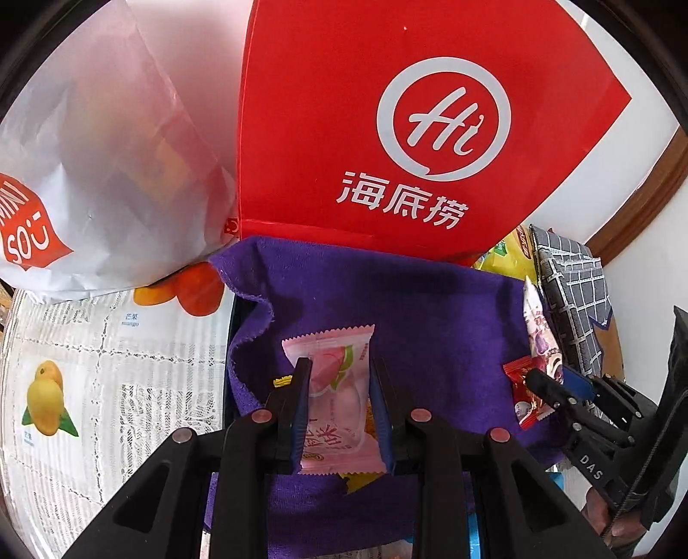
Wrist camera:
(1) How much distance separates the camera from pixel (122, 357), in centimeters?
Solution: It's about 14.4 cm away.
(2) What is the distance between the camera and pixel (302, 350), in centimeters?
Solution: About 11.9 cm.
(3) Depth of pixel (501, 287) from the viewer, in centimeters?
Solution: That's 25.3 cm.
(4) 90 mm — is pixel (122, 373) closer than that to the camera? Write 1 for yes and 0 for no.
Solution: 0
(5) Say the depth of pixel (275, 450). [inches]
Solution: 2.6 in or so.
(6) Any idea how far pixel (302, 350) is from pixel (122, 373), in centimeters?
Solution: Approximately 14.7 cm.
